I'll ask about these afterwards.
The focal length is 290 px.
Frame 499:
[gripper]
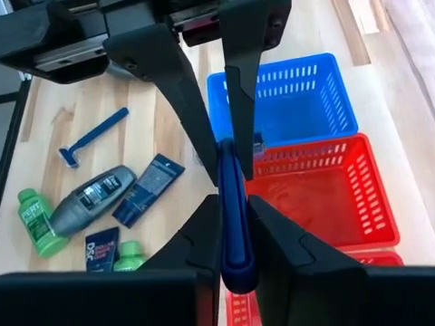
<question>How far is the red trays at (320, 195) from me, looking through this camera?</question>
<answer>34.0 cm.</answer>
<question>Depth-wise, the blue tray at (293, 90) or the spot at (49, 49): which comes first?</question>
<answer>The spot at (49, 49).</answer>
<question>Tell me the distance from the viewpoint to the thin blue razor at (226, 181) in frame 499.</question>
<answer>11.5 cm.</answer>
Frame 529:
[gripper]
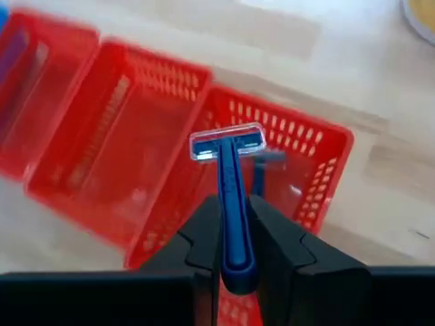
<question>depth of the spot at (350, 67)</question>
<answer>27.1 cm.</answer>
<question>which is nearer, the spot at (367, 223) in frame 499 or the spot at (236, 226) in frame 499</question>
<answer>The spot at (236, 226) in frame 499.</answer>
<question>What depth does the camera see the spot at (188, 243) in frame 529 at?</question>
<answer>6.9 cm.</answer>
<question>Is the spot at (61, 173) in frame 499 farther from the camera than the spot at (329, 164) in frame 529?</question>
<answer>Yep.</answer>
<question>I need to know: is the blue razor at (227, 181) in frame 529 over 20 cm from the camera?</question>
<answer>Nope.</answer>
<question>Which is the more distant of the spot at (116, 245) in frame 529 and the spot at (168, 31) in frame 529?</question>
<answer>The spot at (168, 31) in frame 529.</answer>
